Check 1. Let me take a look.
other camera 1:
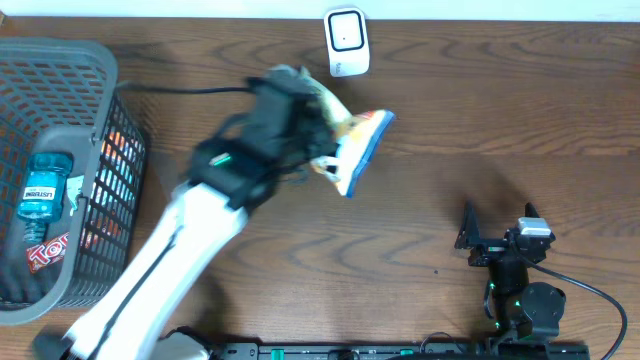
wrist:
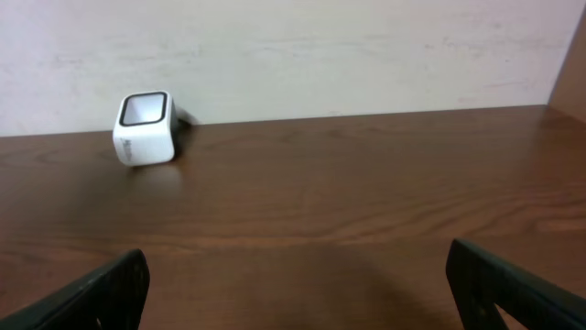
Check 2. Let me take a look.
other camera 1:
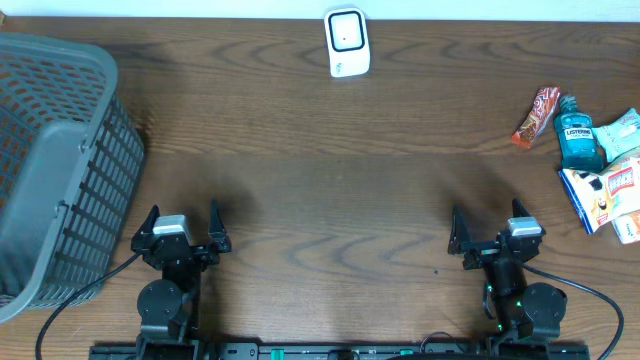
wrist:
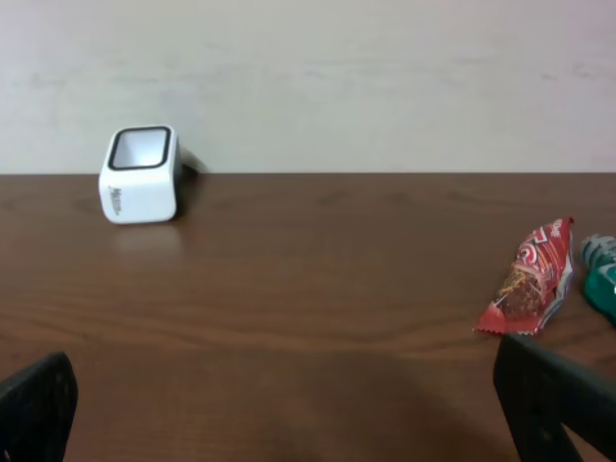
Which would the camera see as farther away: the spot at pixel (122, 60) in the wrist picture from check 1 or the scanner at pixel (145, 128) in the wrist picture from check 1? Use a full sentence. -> For the spot at pixel (122, 60) in the wrist picture from check 1 versus the scanner at pixel (145, 128) in the wrist picture from check 1, the deeper object is the spot at pixel (122, 60) in the wrist picture from check 1.
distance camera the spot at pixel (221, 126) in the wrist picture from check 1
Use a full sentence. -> Along the camera's viewing axis, the spot at pixel (221, 126) in the wrist picture from check 1 is 59.9 cm out.
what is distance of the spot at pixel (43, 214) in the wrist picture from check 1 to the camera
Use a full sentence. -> The distance between the lens and the spot at pixel (43, 214) in the wrist picture from check 1 is 38.7 cm.
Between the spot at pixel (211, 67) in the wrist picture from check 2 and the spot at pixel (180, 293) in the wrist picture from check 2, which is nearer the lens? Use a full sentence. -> Between the spot at pixel (211, 67) in the wrist picture from check 2 and the spot at pixel (180, 293) in the wrist picture from check 2, the nearer to the camera turns out to be the spot at pixel (180, 293) in the wrist picture from check 2.
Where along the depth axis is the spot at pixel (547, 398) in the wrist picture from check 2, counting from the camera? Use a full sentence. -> The depth at the spot at pixel (547, 398) in the wrist picture from check 2 is 7.9 cm.
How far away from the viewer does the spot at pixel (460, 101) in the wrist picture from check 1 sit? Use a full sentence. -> Looking through the camera, the spot at pixel (460, 101) in the wrist picture from check 1 is about 59.3 cm away.
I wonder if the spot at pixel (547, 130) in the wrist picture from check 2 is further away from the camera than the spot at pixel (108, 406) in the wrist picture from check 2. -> yes
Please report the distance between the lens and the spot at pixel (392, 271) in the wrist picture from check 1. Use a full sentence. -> The spot at pixel (392, 271) in the wrist picture from check 1 appears at a camera distance of 28.5 cm.
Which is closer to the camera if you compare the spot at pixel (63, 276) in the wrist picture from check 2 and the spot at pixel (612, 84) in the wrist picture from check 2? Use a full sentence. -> Of the spot at pixel (63, 276) in the wrist picture from check 2 and the spot at pixel (612, 84) in the wrist picture from check 2, the one in front from the camera's view is the spot at pixel (63, 276) in the wrist picture from check 2.
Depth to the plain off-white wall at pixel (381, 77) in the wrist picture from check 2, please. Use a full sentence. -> Looking through the camera, the plain off-white wall at pixel (381, 77) in the wrist picture from check 2 is about 54.9 cm away.
